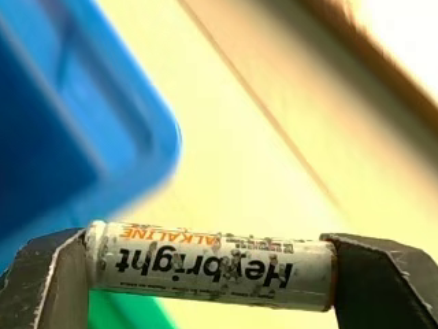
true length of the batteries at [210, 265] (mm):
47
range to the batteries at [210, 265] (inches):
4.0
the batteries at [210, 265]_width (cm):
1.3
